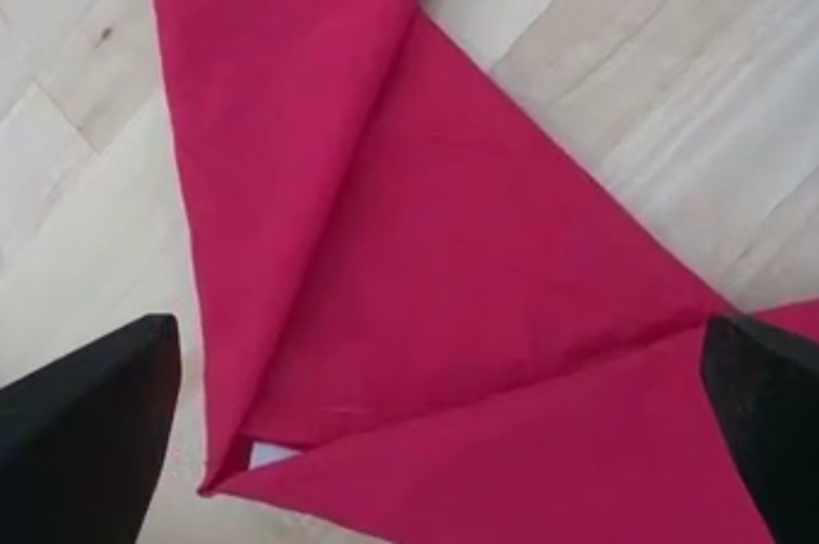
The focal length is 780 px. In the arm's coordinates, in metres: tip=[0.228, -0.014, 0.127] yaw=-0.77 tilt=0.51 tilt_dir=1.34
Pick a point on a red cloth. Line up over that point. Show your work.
Red cloth: at (454, 318)
Where the gripper would land: (535, 316)
Error right in the picture ≈ -0.026 m
Error up in the picture ≈ 0.000 m
Picture right, in the arm's axes = (cos(yaw), sin(yaw)) = (cos(-0.77), sin(-0.77)) = (0.718, -0.696)
Picture up, in the arm's axes = (-sin(yaw), cos(yaw)) = (0.696, 0.718)
Move = error right × picture right + error up × picture up = -0.026 × (0.718, -0.696) + 0.000 × (0.696, 0.718) = (-0.019, 0.018) m
Goal = tip + move = (0.228, -0.014) + (-0.019, 0.018) = (0.209, 0.004) m
Length of the move = √((-0.019)² + 0.018²) = 0.026 m
Lined up before moving (within 0.02 m)? 0.026 ≥ 0.02, so no
